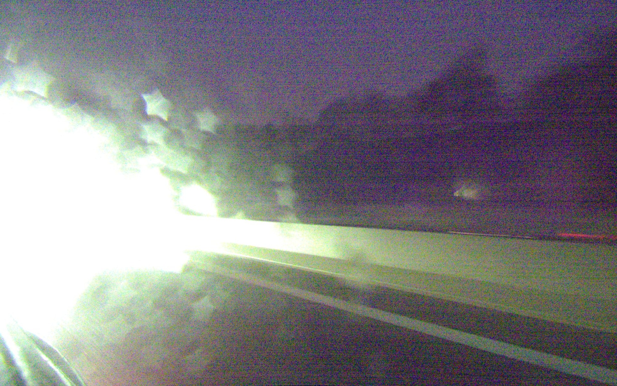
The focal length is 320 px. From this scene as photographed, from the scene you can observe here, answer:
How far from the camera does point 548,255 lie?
13.0 feet

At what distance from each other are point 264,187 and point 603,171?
39.9 meters

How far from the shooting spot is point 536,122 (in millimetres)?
34254

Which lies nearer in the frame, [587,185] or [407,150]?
[587,185]

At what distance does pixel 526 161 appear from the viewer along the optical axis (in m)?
28.1

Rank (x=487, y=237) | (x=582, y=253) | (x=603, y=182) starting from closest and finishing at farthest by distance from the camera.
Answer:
(x=582, y=253) → (x=487, y=237) → (x=603, y=182)

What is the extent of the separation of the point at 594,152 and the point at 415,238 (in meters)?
28.8

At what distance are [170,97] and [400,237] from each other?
15.0ft

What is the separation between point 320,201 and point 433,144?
16478 mm

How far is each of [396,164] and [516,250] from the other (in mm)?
33159

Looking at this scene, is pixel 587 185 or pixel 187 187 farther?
pixel 187 187

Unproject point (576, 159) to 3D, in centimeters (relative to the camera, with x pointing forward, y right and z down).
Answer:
(2563, 2182, -256)

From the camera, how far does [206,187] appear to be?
6288 cm

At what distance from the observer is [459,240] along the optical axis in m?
4.64

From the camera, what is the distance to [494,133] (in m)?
36.7

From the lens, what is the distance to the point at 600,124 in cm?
3078

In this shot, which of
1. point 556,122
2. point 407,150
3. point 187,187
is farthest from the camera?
point 187,187

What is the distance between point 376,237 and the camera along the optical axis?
5560 mm

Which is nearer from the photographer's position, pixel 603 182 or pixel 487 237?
pixel 487 237

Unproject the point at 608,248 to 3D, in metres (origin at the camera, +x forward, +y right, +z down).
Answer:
(3.58, 3.40, 0.62)

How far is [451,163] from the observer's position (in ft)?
109

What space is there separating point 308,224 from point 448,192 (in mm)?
26968

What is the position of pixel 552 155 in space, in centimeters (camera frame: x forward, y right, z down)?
(2786, 2158, -308)
